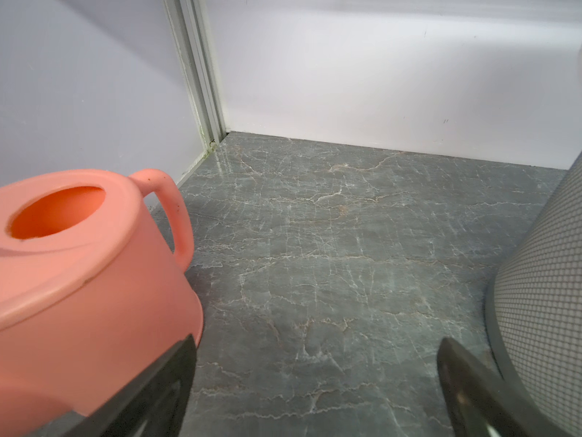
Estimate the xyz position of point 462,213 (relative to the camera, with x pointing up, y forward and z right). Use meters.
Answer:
(0.006, 0.286, 0.211)

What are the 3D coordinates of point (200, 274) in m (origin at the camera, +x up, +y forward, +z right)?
(-0.051, 0.244, -0.085)

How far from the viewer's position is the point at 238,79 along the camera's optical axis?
415 millimetres

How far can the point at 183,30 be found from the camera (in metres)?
0.364

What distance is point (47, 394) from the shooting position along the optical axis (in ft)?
0.426

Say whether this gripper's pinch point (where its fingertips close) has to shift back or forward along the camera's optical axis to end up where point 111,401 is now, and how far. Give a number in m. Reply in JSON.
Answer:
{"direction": "back", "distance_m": 0.026}

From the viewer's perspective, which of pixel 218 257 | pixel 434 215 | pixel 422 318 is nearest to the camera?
pixel 422 318

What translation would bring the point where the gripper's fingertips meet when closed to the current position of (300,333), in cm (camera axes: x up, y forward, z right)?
(-3.8, 10.5, 0.1)

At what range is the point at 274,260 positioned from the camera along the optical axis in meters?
0.251

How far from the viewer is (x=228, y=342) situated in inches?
7.84

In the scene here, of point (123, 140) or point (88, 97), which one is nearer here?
point (88, 97)

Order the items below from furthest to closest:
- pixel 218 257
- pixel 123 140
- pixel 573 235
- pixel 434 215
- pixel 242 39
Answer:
pixel 242 39 > pixel 123 140 > pixel 434 215 > pixel 218 257 > pixel 573 235

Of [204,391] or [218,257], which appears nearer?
[204,391]

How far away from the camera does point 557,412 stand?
0.131 metres

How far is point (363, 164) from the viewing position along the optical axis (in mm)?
366

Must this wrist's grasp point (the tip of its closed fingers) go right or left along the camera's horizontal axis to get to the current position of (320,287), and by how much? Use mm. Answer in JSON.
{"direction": "right", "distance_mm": 21}

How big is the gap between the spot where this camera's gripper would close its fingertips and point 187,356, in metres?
0.046

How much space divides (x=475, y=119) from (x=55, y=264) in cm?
48.7

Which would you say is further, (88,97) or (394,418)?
(88,97)

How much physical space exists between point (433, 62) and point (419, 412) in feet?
1.254

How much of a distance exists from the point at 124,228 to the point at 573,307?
0.239m

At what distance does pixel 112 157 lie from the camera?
302mm

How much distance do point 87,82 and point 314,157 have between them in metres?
0.275

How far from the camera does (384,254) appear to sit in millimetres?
250

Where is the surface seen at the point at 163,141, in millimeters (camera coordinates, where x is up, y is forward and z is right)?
(104, 370, -183)

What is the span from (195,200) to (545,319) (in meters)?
0.342

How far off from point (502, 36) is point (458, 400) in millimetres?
413
